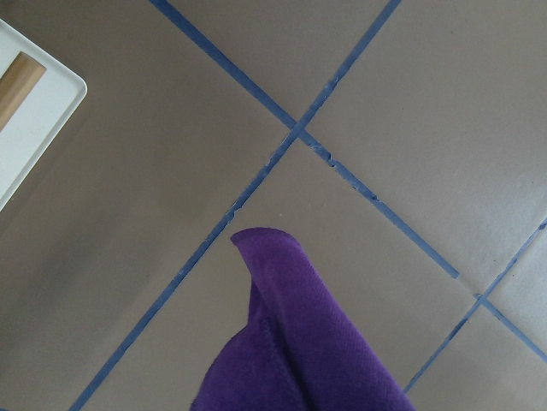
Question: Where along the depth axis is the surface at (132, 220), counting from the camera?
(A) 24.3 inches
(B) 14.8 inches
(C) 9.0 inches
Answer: (B) 14.8 inches

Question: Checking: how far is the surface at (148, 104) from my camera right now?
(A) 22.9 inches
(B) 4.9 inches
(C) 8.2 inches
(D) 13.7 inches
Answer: (D) 13.7 inches

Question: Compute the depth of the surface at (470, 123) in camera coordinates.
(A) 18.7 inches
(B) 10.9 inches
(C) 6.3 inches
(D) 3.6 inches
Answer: (A) 18.7 inches

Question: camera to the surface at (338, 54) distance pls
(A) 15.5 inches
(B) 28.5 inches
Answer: (A) 15.5 inches

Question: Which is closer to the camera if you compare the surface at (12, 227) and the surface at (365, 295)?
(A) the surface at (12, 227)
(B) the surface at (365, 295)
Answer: (A) the surface at (12, 227)

